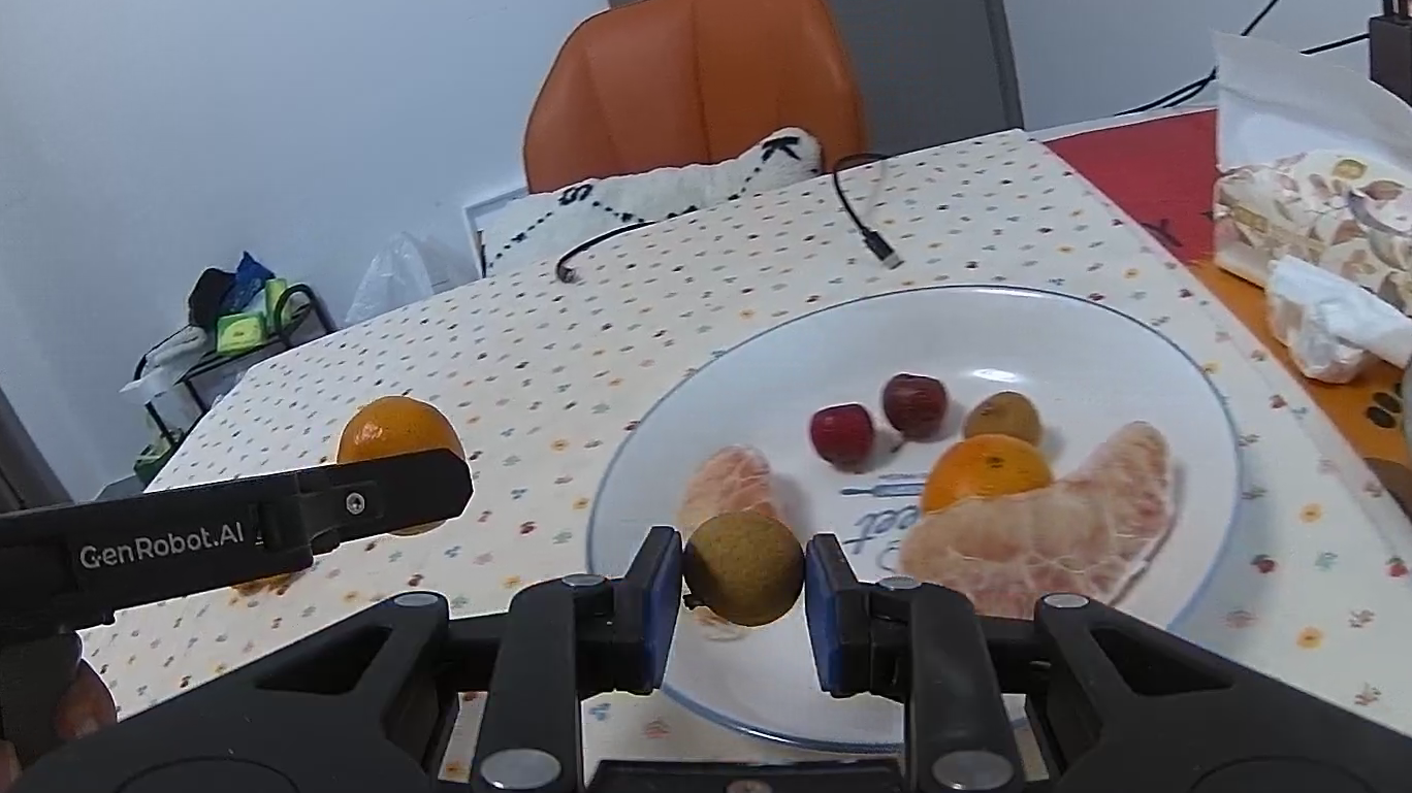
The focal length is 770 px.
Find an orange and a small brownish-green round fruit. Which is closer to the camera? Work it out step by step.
Orange: pixel (982, 467), depth: about 21.7 cm
Small brownish-green round fruit: pixel (1004, 411), depth: about 25.1 cm
Depths: 21.7 < 25.1
Closer to the camera: orange
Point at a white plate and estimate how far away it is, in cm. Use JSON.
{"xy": [1096, 369], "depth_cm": 26.4}
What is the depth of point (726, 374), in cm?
31.1
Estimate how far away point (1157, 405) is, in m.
0.233
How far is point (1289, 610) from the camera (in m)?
0.178
